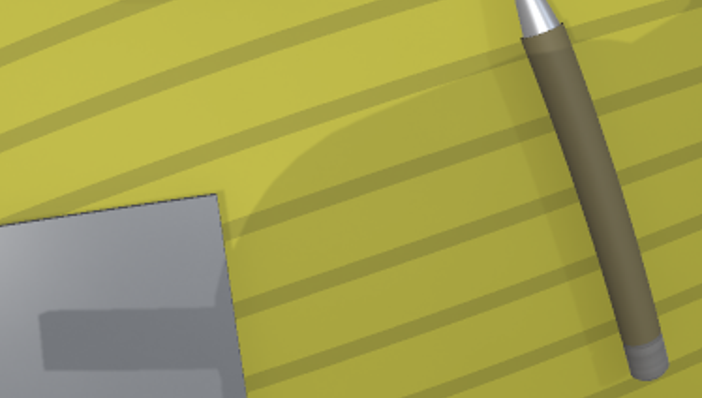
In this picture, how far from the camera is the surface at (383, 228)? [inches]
5.5 inches
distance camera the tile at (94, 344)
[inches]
5.2 inches
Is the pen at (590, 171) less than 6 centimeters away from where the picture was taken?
no
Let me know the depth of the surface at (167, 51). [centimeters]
13.0 centimeters
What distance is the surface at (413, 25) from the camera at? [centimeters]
13.5 centimeters
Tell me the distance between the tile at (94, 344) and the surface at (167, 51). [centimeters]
5.4 centimeters
